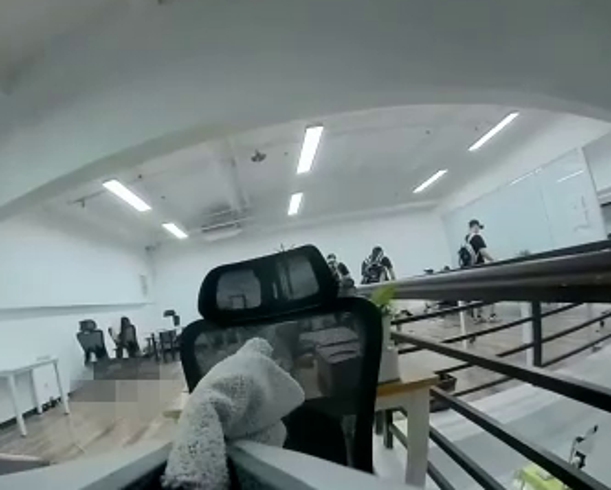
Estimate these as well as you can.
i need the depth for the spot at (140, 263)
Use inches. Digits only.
203.2
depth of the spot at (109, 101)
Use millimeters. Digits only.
1505
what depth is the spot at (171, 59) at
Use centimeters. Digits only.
159.6
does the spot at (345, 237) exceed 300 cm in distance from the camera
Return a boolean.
true
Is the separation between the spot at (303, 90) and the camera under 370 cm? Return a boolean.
true
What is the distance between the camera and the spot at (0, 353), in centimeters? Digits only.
164.6
